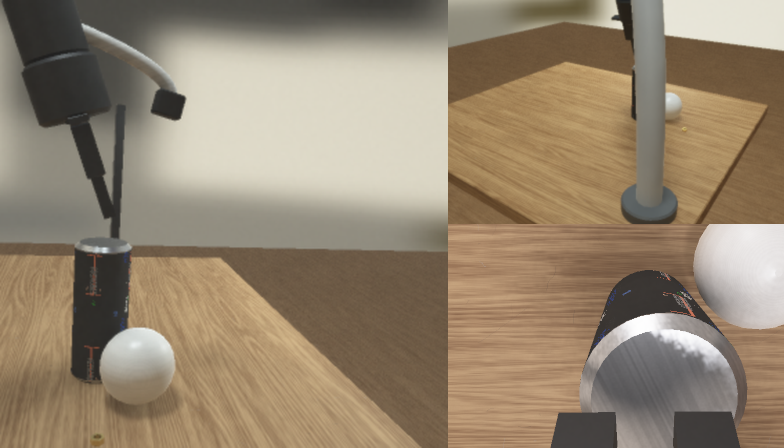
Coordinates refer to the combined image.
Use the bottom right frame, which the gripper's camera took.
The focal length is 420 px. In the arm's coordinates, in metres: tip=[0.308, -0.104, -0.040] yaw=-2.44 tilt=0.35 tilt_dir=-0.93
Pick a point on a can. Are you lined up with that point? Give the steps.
Can: at (658, 367)
Spot straight below the gripper: (642, 388)
Error right in the image ≈ 0.004 m
Error up in the image ≈ 0.007 m
Image right, in the arm's axes = (cos(yaw), sin(yaw)) = (cos(-2.44), sin(-2.44)) = (-0.764, -0.645)
Image up, in the arm's axes = (-sin(yaw), cos(yaw)) = (0.645, -0.764)
Move = error right · image right + error up · image up = 0.004 · (-0.764, -0.645) + 0.007 · (0.645, -0.764) = (0.001, -0.008) m
Goal = tip + move = (0.308, -0.104) + (0.001, -0.008) = (0.309, -0.112) m
Distance to move = √(0.001² + (-0.008)²) = 0.008 m
Lined up (within 0.02 m)? 0.008 < 0.02, so yes
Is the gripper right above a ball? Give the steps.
Ball: at (759, 264)
Spot straight below the gripper: (642, 388)
Error right in the image ≈ 0.053 m
Error up in the image ≈ 0.031 m
Image right, in the arm's axes = (cos(yaw), sin(yaw)) = (cos(-2.44), sin(-2.44)) = (-0.764, -0.645)
Image up, in the arm's axes = (-sin(yaw), cos(yaw)) = (0.645, -0.764)
Move = error right · image right + error up · image up = 0.053 · (-0.764, -0.645) + 0.031 · (0.645, -0.764) = (-0.020, -0.058) m
Goal = tip + move = (0.308, -0.104) + (-0.020, -0.058) = (0.288, -0.162) m
Distance to move = √((-0.020)² + (-0.058)²) = 0.061 m
Lined up (within 0.02 m)? 0.061 ≥ 0.02, so no
